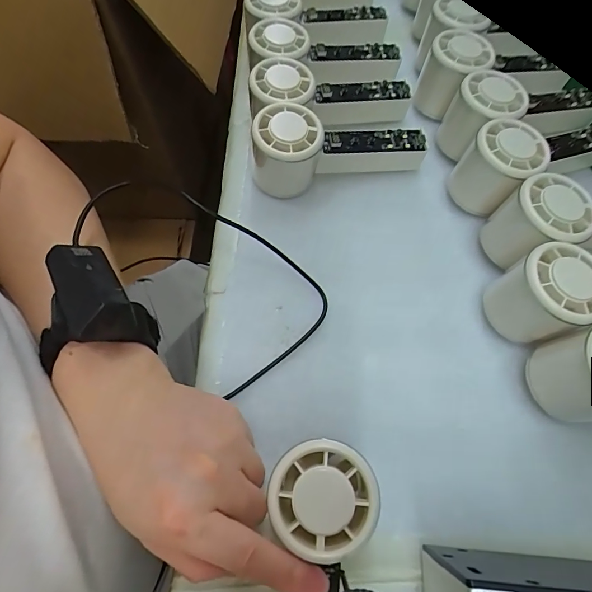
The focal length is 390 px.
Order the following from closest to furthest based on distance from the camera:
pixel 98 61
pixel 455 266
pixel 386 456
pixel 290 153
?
pixel 386 456 → pixel 290 153 → pixel 455 266 → pixel 98 61

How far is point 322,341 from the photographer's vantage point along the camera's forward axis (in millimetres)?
295

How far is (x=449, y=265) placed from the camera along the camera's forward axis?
0.329 metres

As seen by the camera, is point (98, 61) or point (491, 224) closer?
point (491, 224)

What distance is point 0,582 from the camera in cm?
17.6

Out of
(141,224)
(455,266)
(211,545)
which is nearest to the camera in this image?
(211,545)

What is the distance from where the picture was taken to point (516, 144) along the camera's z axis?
0.294 m

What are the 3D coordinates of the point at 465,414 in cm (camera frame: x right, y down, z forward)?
(11.9, 8.3, 27.4)

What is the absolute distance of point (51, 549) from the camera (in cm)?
19.8

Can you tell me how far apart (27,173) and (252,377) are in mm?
221

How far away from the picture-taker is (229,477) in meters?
0.201

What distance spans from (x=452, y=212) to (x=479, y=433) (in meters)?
0.187

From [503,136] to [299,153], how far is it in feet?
0.511

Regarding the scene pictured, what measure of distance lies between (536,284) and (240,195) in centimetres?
25.0

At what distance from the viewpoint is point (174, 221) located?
744mm

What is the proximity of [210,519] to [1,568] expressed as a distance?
0.310 feet

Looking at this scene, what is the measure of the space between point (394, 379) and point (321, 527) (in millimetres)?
123

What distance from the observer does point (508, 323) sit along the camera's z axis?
0.280m

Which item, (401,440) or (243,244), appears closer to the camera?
(401,440)

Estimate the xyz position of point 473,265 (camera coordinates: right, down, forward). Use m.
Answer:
(0.149, -0.026, 0.327)

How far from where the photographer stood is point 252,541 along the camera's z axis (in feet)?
0.625

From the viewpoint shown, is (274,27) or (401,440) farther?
(274,27)

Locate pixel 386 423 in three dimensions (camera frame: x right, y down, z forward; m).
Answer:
(0.064, 0.091, 0.277)
